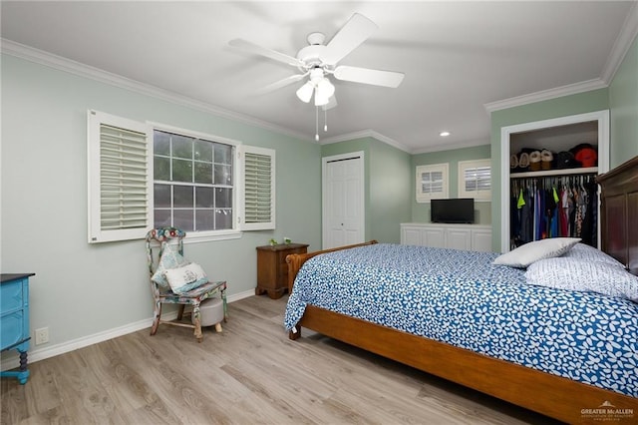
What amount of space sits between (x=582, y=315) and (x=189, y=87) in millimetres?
3647

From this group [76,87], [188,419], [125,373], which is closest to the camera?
[188,419]

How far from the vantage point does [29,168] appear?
229cm

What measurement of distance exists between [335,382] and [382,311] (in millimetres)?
601

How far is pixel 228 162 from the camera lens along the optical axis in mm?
3852

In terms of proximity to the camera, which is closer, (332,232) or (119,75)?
(119,75)

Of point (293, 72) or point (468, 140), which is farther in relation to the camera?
point (468, 140)

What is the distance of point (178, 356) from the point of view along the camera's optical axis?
2.35m

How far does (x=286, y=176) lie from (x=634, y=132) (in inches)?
150

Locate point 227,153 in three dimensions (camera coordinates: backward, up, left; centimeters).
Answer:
(-384, 81, 125)

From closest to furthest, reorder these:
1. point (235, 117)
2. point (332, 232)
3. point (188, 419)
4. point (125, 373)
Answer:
point (188, 419) → point (125, 373) → point (235, 117) → point (332, 232)

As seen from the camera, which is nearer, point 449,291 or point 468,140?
point 449,291

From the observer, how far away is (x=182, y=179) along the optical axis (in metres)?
3.38

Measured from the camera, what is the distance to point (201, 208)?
11.7 feet

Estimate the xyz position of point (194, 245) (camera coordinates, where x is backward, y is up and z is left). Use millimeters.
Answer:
(-3373, -403, 1499)

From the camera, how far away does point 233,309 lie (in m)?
3.44

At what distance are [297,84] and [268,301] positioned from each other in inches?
107

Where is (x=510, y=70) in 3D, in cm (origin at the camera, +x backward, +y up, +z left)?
(-265, 135, -182)

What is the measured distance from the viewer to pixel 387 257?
8.81 feet

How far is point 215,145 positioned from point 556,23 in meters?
3.54

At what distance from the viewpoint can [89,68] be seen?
2.54 metres

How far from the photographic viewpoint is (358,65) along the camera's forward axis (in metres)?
2.53

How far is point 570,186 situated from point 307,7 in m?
3.79
